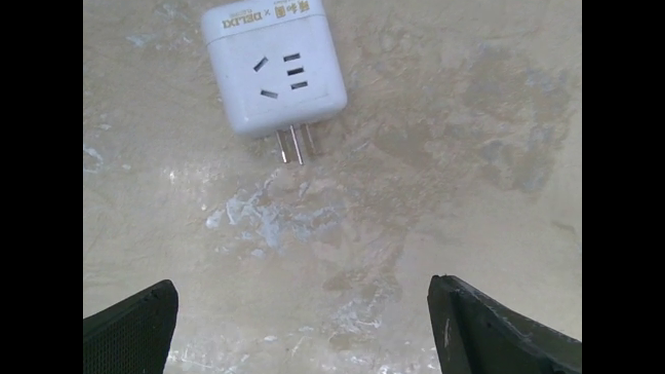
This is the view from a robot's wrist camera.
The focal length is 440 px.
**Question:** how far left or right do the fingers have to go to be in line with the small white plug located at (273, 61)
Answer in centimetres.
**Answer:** Probably 1.8 cm to the left.

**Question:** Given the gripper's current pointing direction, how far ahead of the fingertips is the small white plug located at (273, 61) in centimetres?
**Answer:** Looks like 10.0 cm.

